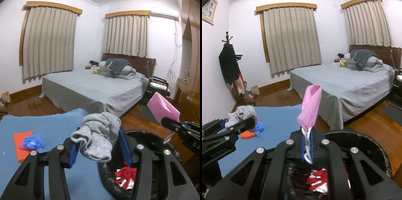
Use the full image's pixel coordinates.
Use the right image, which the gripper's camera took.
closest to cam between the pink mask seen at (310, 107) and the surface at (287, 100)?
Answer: pink mask seen at (310, 107)
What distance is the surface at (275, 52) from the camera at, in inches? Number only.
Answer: 87.1
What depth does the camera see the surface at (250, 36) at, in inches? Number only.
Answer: 71.5
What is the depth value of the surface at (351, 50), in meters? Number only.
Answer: 2.390
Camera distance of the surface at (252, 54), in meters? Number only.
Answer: 2.065
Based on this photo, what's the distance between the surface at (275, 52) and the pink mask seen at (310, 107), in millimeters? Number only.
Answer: 2570
